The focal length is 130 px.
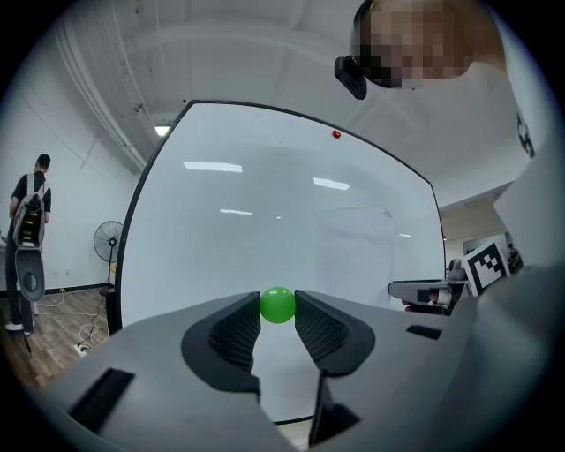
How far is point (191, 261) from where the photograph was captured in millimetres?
199

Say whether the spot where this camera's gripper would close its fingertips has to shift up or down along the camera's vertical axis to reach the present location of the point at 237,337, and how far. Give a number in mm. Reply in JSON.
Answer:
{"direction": "down", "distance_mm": 19}

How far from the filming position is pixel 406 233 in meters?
0.331

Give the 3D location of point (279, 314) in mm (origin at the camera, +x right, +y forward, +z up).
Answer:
(-2, 99, -74)

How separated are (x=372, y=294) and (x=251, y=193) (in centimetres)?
34.9

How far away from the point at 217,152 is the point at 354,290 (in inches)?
16.64

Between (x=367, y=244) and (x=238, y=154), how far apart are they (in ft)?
1.191

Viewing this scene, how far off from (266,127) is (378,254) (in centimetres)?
43.4

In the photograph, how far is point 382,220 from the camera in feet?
1.032

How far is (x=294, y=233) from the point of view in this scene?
25.1cm

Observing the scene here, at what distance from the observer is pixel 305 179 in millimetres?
287

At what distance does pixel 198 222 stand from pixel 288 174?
0.679 ft

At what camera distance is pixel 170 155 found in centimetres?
23.0

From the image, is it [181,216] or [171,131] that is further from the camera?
[171,131]

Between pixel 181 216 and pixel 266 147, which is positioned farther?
pixel 266 147

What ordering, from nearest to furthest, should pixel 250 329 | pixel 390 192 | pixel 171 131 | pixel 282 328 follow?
pixel 250 329, pixel 282 328, pixel 171 131, pixel 390 192

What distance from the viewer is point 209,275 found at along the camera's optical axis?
0.201 meters

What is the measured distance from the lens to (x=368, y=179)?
0.341 metres

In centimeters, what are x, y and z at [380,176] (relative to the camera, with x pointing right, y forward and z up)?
(31.8, 36.1, 16.2)

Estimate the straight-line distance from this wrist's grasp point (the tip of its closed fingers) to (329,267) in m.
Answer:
0.166

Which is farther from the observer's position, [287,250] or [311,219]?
[311,219]

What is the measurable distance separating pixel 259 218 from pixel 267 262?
3.20 inches

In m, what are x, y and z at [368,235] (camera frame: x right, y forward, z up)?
(0.210, 0.290, -0.023)

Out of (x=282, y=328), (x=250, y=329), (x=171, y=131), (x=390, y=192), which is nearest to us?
(x=250, y=329)

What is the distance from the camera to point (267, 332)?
0.637 feet

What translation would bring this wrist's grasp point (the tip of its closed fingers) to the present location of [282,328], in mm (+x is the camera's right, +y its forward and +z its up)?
(-7, 91, -129)

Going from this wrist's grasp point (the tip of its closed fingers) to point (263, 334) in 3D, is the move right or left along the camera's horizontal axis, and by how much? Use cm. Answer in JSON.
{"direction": "left", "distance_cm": 4.0}
